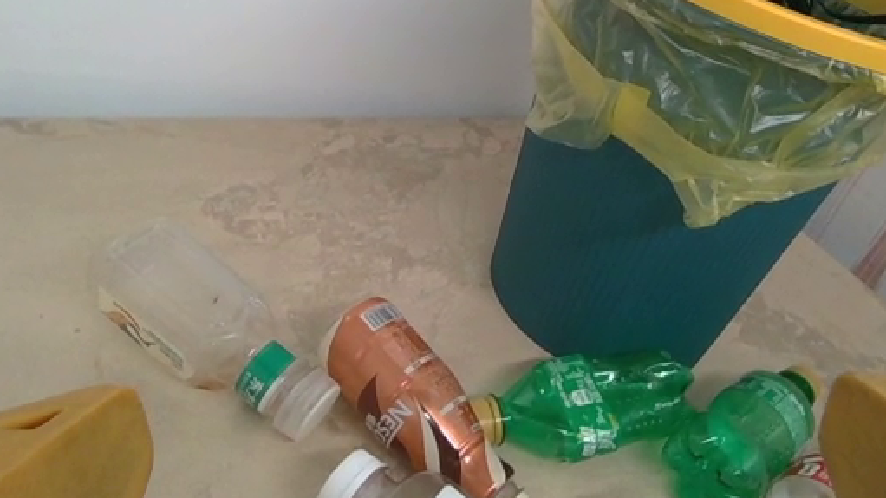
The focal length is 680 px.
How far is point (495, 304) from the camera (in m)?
0.553
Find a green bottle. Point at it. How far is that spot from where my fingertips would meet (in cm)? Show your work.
Where the fingertips would meet: at (478, 409), depth ≈ 9.4 cm
Green bottle: at (574, 408), depth ≈ 43.4 cm
Forward = object depth - fingertip depth = 43.4 - 9.4 = 34.0 cm
Right of the fingertips ≈ 6.5 cm
Down from the fingertips ≈ 12.4 cm
Total distance = √(forward² + right² + down²) = √(34.0² + 6.5² + 12.4²) = 36.8 cm
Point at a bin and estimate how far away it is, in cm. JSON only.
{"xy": [701, 113], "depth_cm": 37.0}
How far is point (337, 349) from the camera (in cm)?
40.7
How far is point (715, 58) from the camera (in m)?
0.355
